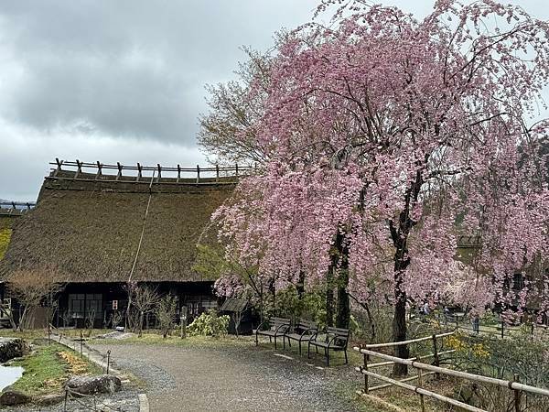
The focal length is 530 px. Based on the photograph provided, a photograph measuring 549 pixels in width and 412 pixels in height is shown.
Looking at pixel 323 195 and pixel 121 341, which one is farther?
pixel 121 341

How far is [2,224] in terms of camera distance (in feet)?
98.4

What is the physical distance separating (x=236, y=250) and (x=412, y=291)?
26.3 ft

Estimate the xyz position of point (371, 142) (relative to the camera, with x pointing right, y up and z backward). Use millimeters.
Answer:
(1893, 1235, -10328)

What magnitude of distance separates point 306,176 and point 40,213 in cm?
2015

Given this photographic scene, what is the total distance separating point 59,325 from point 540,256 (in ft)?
66.9

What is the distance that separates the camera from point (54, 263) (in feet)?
75.3

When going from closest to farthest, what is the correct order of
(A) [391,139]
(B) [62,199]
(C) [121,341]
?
(A) [391,139] → (C) [121,341] → (B) [62,199]

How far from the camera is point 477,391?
745 centimetres

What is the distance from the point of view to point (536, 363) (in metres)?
8.48

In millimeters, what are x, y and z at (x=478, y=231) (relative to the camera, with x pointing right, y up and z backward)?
(3443, -426, -8992)

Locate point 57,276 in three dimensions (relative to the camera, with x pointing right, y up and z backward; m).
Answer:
(-9.04, -2.91, -22.11)

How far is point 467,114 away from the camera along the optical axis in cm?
927

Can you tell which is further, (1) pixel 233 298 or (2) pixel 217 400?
(1) pixel 233 298

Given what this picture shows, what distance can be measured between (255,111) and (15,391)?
38.6 feet

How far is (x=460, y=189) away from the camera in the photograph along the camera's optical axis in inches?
351

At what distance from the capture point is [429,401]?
7938 mm

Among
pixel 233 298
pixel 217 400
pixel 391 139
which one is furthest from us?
pixel 233 298

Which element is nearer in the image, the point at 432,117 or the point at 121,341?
the point at 432,117

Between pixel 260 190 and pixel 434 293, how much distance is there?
5.43 metres

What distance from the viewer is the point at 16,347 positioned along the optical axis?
46.5 ft

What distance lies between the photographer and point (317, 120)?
11.4 metres

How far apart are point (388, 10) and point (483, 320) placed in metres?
7.77
